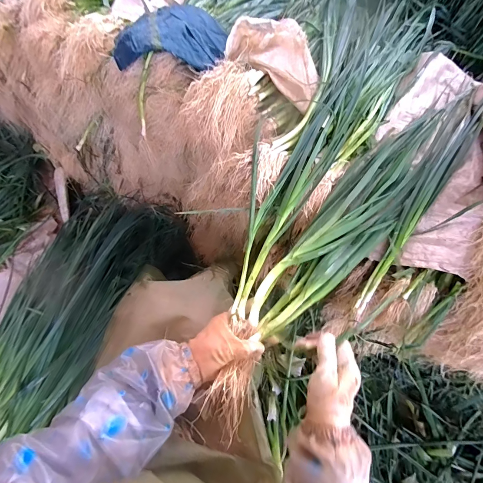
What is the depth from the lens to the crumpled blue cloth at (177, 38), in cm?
66.7
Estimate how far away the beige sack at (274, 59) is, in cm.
59.7
